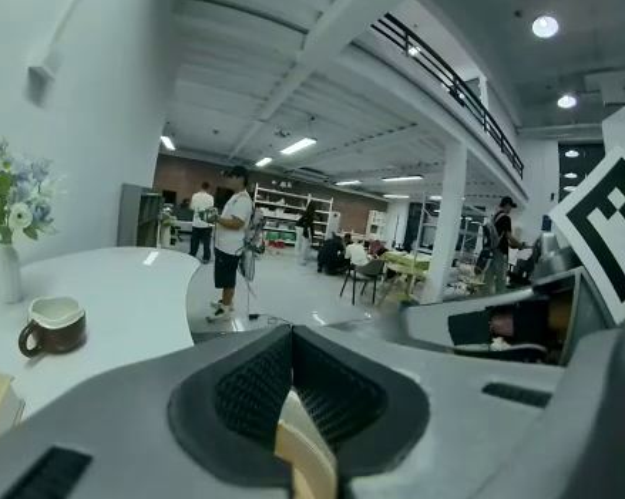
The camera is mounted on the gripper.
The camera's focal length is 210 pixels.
### Which of the surface at column 437, row 172 or the surface at column 204, row 43 is the shorter distance from the camera?
surface at column 204, row 43

### I want the one farther from the camera, the surface at column 145, row 252 or the surface at column 271, row 417.
surface at column 145, row 252

### Which is more close to camera, the surface at column 345, row 51 or the surface at column 437, row 171?
surface at column 345, row 51

### Work out how far the surface at column 204, row 43 is from the surface at column 452, row 142. Give it in centimeters.
342

